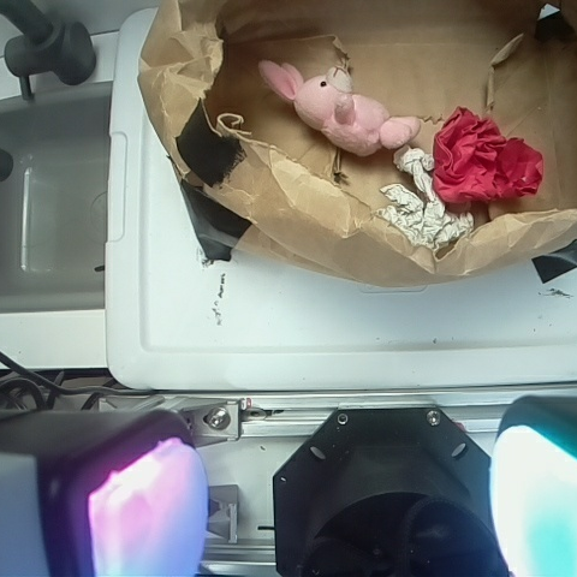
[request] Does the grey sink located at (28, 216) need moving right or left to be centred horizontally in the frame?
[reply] right
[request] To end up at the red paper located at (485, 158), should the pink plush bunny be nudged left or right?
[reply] right
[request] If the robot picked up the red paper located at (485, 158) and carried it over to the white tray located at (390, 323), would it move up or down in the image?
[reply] down
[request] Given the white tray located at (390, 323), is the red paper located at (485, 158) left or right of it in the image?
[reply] right
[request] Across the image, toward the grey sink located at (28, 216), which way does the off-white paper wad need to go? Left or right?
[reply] left
